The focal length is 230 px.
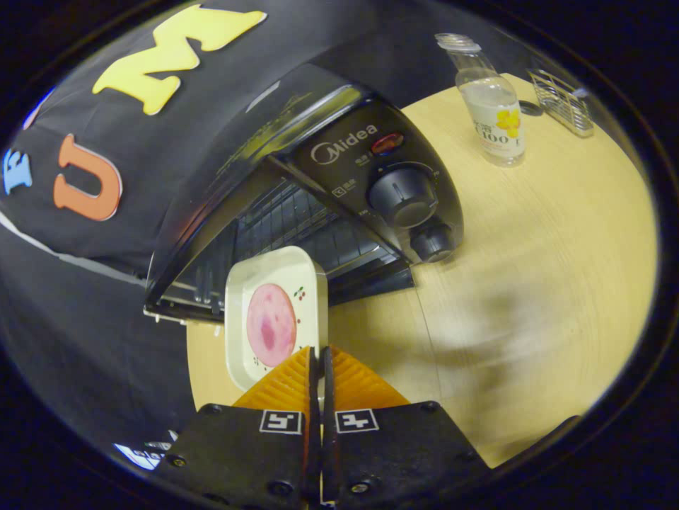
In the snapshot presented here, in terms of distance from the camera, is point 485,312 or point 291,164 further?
point 485,312

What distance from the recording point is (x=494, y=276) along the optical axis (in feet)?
0.628

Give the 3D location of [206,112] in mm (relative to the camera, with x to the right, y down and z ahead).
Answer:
(-250, -324, 309)

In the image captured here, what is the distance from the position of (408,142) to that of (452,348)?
20.7 centimetres

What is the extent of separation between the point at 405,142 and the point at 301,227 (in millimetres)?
244

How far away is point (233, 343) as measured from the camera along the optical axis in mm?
205

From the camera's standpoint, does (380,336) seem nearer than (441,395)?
No

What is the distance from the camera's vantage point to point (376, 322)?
9.77 inches

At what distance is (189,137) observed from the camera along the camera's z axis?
333 millimetres

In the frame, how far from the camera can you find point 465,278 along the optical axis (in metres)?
0.211

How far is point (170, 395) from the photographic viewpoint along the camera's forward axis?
610 mm

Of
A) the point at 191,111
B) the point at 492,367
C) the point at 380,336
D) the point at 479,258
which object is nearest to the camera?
the point at 492,367

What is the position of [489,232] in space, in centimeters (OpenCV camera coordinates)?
(16.5, -2.8, 20.9)

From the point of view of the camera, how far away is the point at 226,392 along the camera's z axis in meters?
0.370

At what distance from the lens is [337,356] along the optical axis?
0.126 meters

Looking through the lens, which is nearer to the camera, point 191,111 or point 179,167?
point 191,111

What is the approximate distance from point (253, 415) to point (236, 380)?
15.8 cm

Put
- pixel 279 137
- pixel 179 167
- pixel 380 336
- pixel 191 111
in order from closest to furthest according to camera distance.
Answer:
1. pixel 279 137
2. pixel 380 336
3. pixel 191 111
4. pixel 179 167

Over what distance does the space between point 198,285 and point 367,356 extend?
0.816ft

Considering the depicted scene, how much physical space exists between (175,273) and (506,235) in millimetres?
320

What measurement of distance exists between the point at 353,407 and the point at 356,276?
0.179 metres

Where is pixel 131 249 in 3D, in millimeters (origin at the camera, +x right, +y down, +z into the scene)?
(-679, -26, 516)

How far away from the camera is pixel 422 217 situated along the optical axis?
11.4 cm
